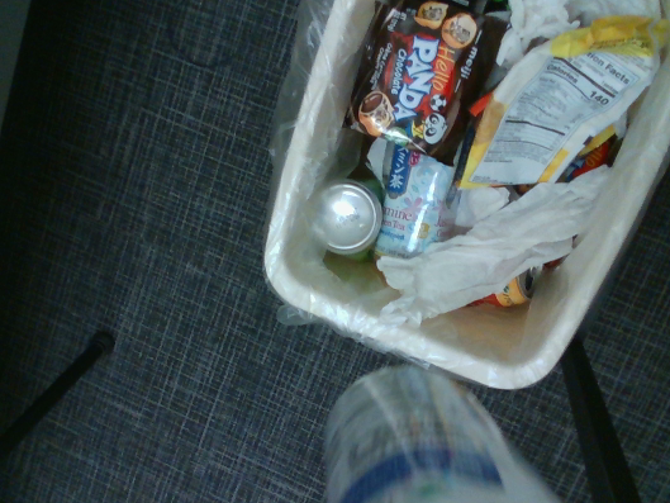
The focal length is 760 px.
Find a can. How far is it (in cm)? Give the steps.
Position in the image: (346, 213)
Edge pixels: (345, 179), (345, 255)
Size in pixels = 255 - 179 = 76 px
True size ≈ 5.6 cm
Distance = focal length * true size / size in pixels = 760 * 5.6 / 76 = 56.0 cm
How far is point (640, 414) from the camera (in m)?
0.876
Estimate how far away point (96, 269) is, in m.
1.014
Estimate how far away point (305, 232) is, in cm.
55.1
